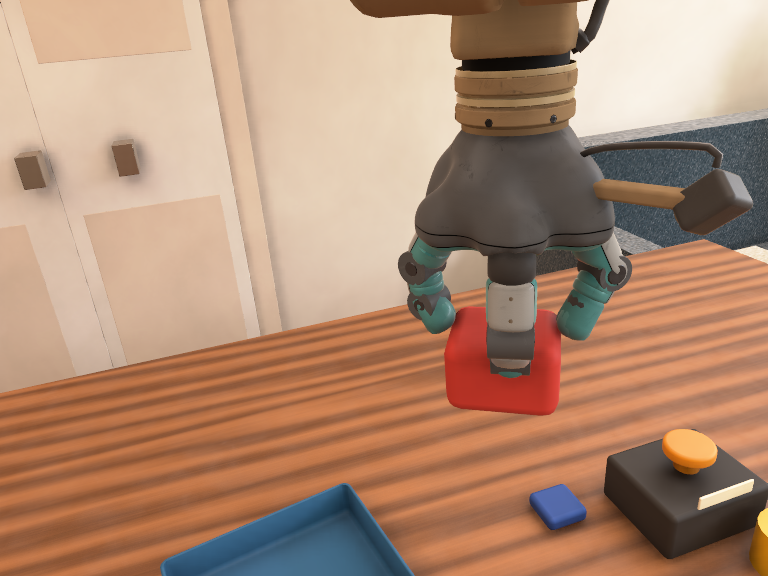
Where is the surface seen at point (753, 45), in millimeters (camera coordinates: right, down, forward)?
(1361, -893, 2204)

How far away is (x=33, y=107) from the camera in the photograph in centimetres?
147.1

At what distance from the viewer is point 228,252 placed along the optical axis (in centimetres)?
176.3

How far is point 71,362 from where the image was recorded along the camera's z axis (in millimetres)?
1736

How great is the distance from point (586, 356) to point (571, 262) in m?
0.915

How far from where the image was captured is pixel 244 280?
5.944ft

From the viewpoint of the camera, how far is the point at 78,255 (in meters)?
1.634

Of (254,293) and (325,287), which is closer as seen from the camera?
(254,293)

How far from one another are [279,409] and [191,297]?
951mm

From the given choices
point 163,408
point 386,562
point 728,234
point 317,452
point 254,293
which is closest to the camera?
point 386,562

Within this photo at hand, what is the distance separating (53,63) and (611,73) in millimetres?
1709

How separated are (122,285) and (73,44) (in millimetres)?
635

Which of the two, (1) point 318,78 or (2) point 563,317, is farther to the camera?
(1) point 318,78

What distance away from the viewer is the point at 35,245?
1589mm

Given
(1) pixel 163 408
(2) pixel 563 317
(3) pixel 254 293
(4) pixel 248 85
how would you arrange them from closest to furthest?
(2) pixel 563 317, (1) pixel 163 408, (4) pixel 248 85, (3) pixel 254 293

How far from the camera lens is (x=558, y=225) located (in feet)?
0.946

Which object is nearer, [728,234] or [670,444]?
[670,444]

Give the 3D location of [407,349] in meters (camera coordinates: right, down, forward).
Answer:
(0.042, 0.110, 1.071)

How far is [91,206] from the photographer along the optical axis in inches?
62.88

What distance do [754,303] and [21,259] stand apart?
1729 millimetres

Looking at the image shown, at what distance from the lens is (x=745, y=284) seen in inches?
47.37

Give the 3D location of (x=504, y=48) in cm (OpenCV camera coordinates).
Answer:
(5.4, -10.7, 26.7)

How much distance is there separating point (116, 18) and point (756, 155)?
6.846ft
